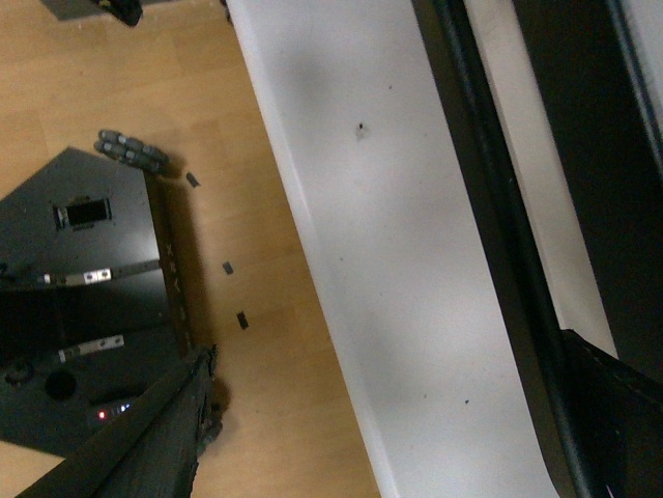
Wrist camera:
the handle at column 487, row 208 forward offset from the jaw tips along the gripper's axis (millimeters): 8
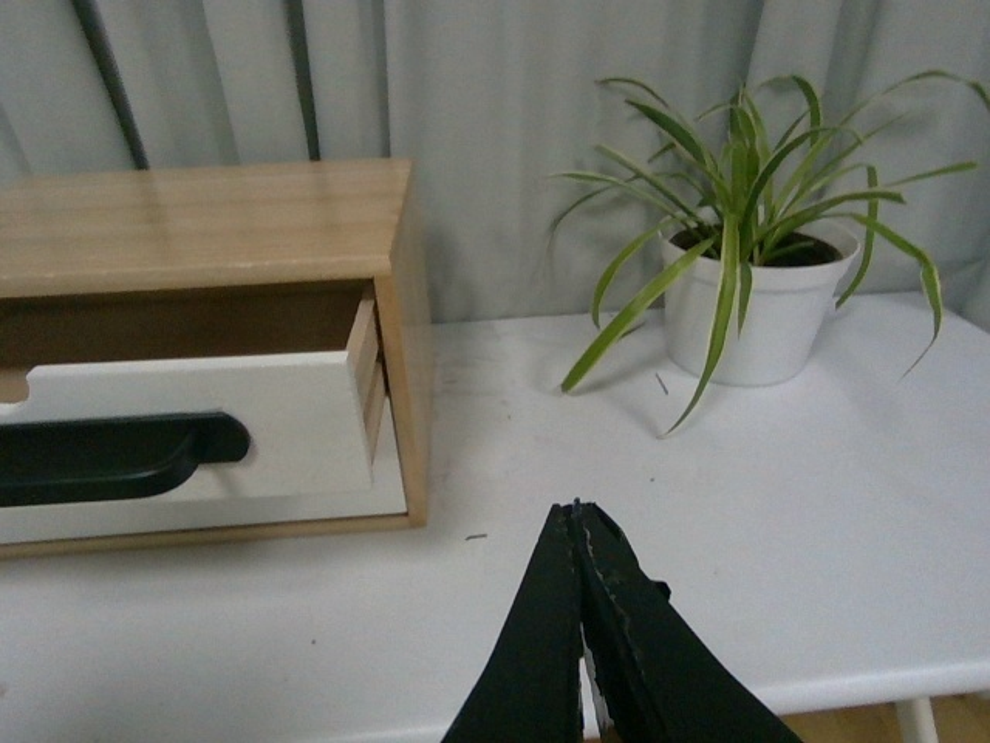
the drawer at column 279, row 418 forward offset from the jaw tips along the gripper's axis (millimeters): 164
